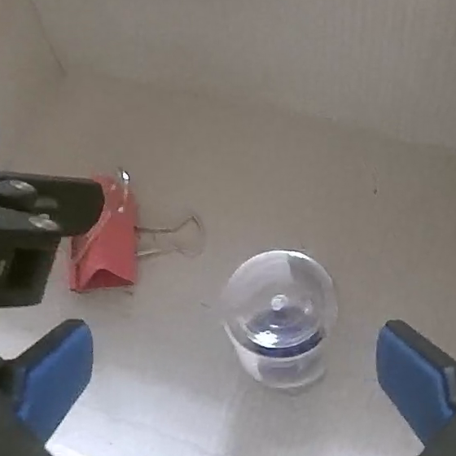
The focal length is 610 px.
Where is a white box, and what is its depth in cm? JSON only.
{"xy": [388, 124], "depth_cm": 30.4}
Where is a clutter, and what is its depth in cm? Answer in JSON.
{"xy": [279, 301], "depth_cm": 20.5}
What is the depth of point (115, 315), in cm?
28.3
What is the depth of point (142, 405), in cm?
25.9
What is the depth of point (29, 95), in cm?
34.0
